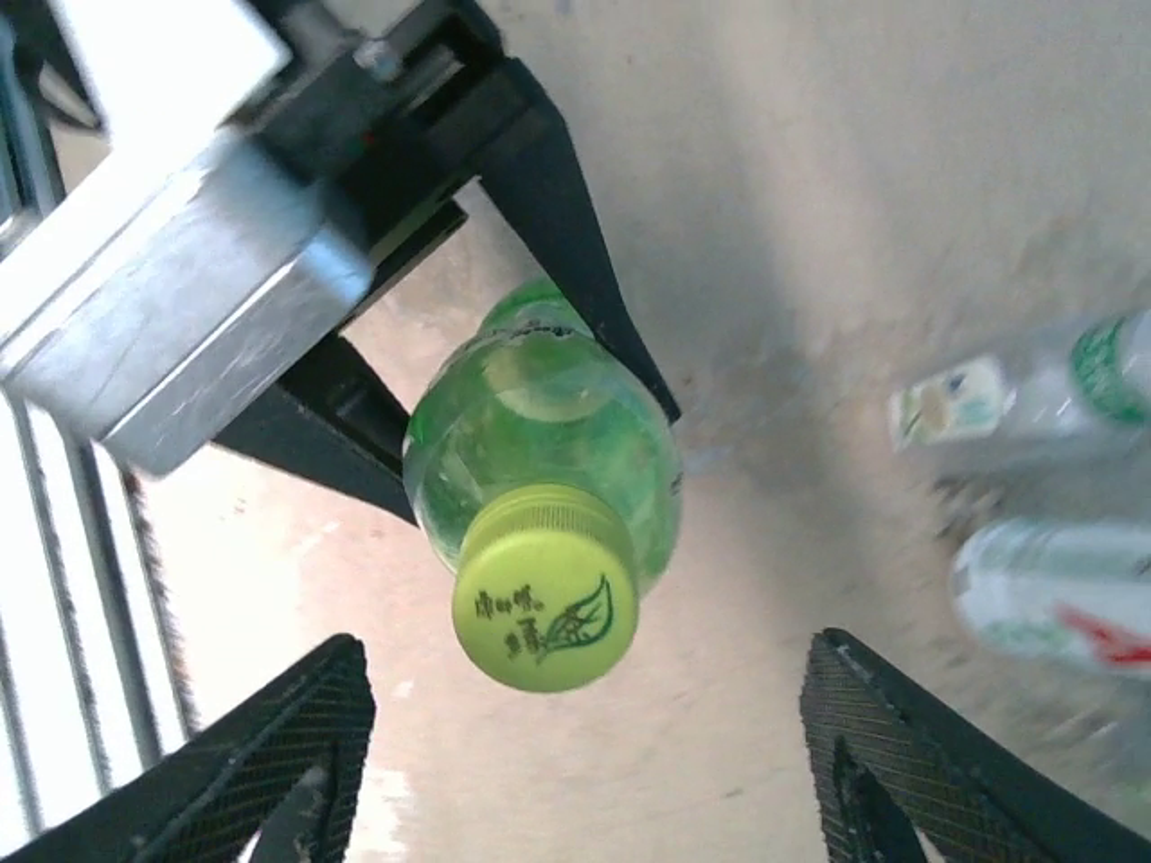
x, y, z in cm of the translucent green plastic bottle relative to the camera (x right, y up, z backward)?
[-0.7, -0.6, -13.8]
